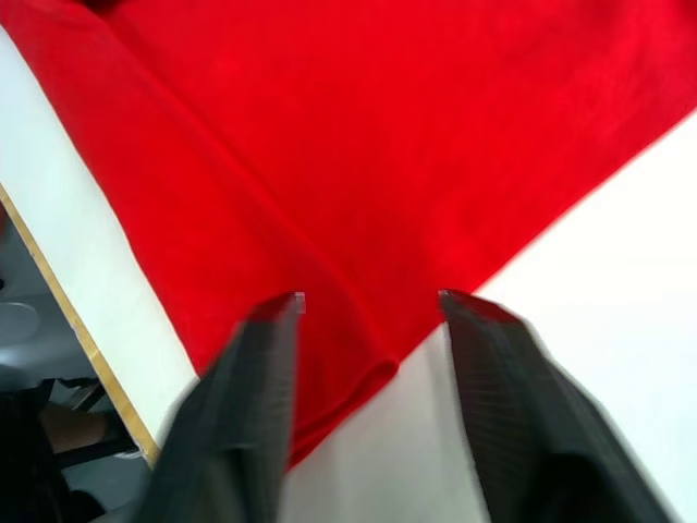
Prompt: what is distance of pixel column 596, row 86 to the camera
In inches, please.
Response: 5.3 in

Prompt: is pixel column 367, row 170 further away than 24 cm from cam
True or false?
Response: false

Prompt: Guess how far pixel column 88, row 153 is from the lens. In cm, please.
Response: 19.5 cm

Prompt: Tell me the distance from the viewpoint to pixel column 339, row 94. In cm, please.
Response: 16.5 cm

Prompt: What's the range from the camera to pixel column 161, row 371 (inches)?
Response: 5.7 in

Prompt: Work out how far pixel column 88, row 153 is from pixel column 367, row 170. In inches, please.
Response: 5.5 in

